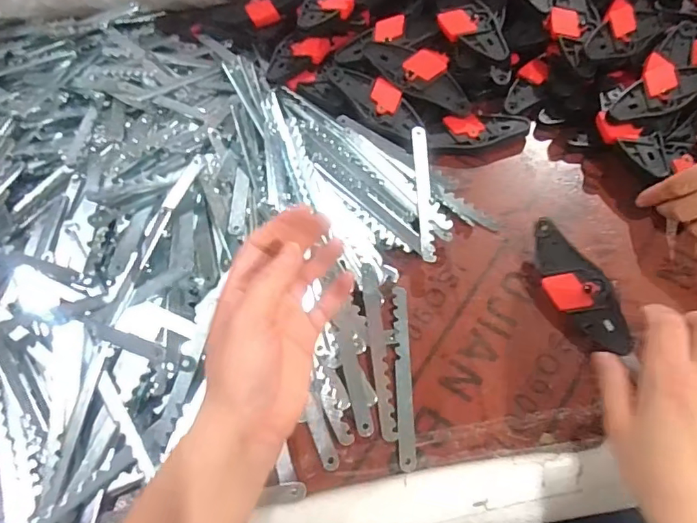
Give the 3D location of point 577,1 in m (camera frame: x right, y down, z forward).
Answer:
(0.235, -0.266, 0.496)

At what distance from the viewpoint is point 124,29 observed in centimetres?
61.5

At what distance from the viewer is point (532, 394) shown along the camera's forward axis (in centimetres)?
38.6

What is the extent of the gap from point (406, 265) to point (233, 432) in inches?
8.78

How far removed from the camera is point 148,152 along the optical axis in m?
0.483

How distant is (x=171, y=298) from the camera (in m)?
0.428

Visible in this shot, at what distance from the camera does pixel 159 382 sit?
0.413 meters

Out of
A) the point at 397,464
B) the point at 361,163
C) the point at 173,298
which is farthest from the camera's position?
the point at 361,163

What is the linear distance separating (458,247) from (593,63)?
22.5 centimetres

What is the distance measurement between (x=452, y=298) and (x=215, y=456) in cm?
23.5

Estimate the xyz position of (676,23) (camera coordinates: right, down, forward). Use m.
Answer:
(0.334, -0.243, 0.483)

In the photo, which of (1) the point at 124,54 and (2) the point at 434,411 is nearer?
(2) the point at 434,411

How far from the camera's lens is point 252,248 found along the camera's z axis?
0.334 meters

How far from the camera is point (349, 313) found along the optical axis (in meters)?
0.424

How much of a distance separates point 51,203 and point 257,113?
20.9 cm

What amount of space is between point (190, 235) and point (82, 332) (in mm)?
115

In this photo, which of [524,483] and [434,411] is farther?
[434,411]

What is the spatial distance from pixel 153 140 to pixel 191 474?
33.1 cm

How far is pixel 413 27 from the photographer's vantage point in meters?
0.536

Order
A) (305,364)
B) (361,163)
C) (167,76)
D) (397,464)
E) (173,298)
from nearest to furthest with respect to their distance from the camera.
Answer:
(305,364) → (397,464) → (173,298) → (361,163) → (167,76)

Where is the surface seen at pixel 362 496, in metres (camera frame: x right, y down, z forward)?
(0.011, 0.168, 0.360)

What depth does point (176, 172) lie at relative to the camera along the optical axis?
1.524 ft

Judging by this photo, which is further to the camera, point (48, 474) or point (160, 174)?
point (160, 174)
